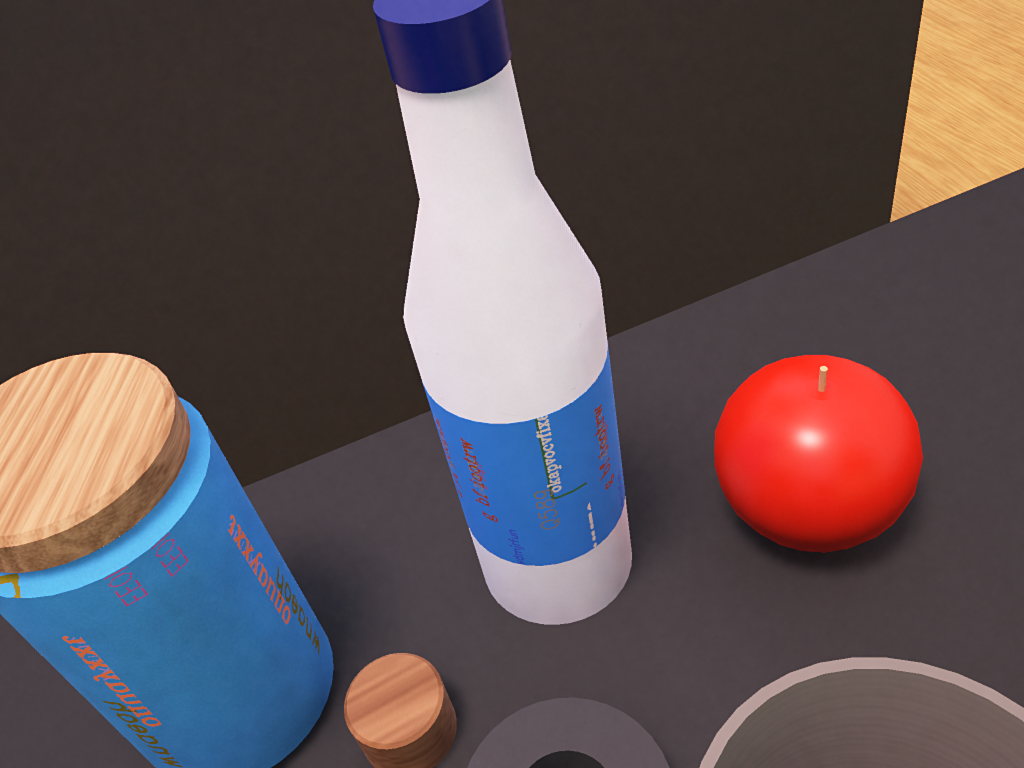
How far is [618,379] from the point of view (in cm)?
44.8

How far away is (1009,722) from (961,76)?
6.384ft

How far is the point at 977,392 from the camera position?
0.409 metres

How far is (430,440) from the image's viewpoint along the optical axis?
43.9cm

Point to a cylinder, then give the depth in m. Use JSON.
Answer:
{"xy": [400, 712], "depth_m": 0.319}

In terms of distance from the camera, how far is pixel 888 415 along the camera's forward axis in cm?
32.9

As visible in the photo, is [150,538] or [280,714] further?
[280,714]

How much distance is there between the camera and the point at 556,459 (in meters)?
0.296

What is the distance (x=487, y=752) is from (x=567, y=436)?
109 millimetres

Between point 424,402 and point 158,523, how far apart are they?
699 millimetres

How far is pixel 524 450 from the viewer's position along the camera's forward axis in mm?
290

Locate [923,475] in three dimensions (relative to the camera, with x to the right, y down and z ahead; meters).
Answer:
(0.166, 0.037, 0.384)

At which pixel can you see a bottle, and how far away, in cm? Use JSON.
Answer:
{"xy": [506, 323], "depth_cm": 26.0}

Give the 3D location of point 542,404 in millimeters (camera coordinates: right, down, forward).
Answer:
(9, 6, 278)

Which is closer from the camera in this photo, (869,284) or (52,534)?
(52,534)

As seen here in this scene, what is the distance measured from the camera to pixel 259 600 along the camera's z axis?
298 millimetres

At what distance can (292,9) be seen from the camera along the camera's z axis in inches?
26.26

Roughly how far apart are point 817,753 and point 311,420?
71.5 cm
